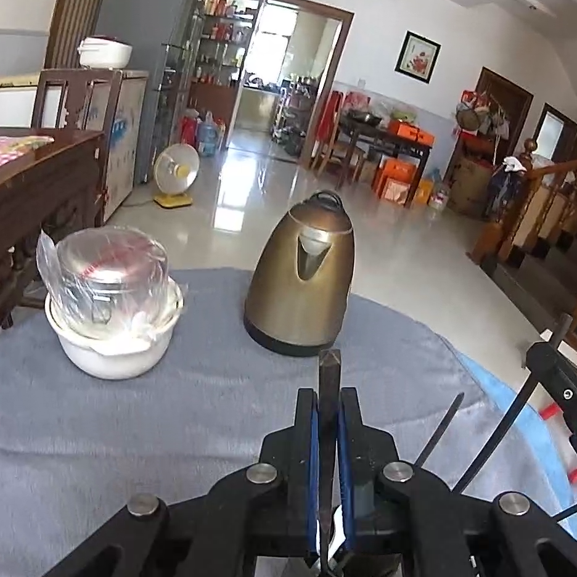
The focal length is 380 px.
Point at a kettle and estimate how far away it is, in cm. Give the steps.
Location: (300, 280)
Edge pixels: (283, 354), (324, 190)
Size in pixels = sqrt((324 - 283)^2 + (354 - 190)^2) = 169 px
Actual size ≈ 24.2 cm
Depth = focal length * actual size / size in pixels = 380 * 24.2 / 169 = 54.4 cm
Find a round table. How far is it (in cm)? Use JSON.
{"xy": [75, 446], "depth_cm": 32.1}
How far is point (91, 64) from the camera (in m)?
1.486
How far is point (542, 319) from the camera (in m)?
2.342
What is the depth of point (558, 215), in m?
2.884
